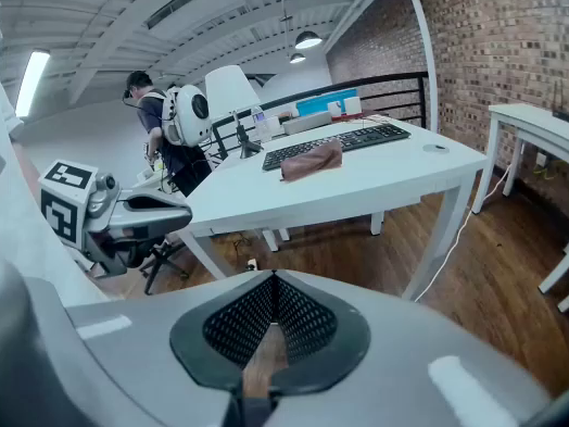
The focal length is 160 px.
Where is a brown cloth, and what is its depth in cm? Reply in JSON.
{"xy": [326, 157], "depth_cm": 35.9}
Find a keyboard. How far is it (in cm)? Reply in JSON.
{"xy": [356, 139], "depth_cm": 42.5}
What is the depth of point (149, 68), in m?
3.231
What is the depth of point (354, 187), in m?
0.279
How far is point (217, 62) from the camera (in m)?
4.191
